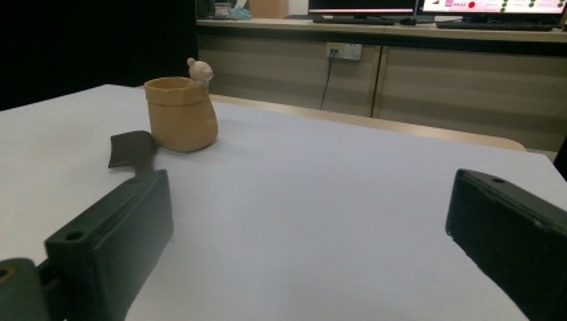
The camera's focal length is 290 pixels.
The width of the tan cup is 2.9 inches.
